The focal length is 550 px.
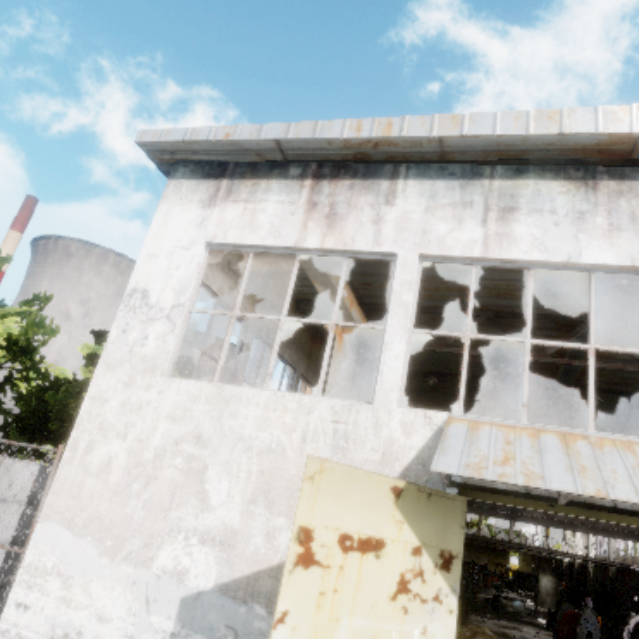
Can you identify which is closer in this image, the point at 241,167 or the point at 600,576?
the point at 241,167

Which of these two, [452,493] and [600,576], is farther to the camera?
[600,576]

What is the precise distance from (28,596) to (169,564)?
2264mm

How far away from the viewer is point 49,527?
9.26 meters

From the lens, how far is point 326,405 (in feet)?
28.6

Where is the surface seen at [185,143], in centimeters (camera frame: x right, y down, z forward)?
(-263, -354, 1098)

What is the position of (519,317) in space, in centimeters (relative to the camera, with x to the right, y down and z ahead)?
(585, -9, 1564)

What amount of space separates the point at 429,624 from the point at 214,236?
7.22 m

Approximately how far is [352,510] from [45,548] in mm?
5500

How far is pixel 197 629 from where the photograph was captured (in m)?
8.07

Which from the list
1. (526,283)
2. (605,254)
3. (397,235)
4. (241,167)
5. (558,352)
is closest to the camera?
(605,254)

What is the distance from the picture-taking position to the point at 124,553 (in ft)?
28.7

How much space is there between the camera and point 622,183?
8651 millimetres

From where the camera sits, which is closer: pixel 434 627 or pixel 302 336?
pixel 434 627

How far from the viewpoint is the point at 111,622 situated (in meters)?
8.44

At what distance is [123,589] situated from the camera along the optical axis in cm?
857

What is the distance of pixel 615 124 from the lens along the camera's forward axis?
8385mm

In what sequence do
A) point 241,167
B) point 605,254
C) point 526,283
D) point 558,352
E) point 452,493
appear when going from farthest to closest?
point 558,352, point 526,283, point 241,167, point 605,254, point 452,493

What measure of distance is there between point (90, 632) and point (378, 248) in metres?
7.13

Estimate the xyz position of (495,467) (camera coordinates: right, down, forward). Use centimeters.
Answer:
(206, 170, 641)

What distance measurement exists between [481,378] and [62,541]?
665 inches

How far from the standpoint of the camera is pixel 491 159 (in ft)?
31.4

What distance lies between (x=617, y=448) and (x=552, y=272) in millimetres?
7013
